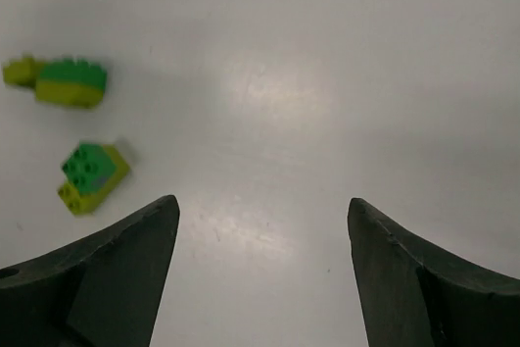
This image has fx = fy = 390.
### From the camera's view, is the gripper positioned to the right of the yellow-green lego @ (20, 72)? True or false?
True.

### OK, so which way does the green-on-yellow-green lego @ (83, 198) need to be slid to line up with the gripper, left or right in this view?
Right.

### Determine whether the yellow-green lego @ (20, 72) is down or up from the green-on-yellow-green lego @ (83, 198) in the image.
Up.

